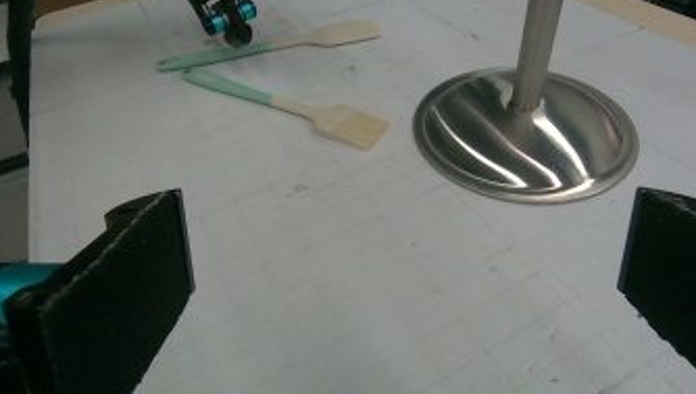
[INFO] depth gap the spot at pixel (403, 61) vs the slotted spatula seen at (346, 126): 6.5 cm.
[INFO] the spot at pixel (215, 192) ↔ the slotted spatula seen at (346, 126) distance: 10.1 cm.
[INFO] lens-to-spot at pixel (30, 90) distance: 45.7 cm.
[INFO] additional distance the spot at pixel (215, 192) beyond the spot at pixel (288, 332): 7.3 cm.
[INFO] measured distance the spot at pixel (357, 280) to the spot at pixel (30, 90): 42.0 cm.
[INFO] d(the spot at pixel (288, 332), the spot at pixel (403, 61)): 25.8 cm.
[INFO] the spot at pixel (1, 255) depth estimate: 111.8 cm.
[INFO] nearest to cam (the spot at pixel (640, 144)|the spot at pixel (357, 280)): The spot at pixel (357, 280).
